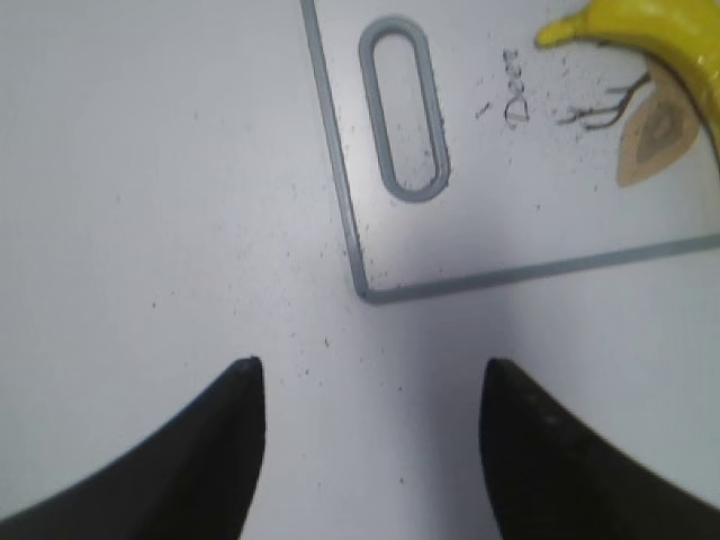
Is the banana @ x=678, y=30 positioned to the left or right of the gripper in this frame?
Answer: Right
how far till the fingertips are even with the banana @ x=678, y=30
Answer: ~0.206 m
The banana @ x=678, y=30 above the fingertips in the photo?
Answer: Yes
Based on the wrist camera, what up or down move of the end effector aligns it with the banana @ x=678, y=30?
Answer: Up: 0.079 m
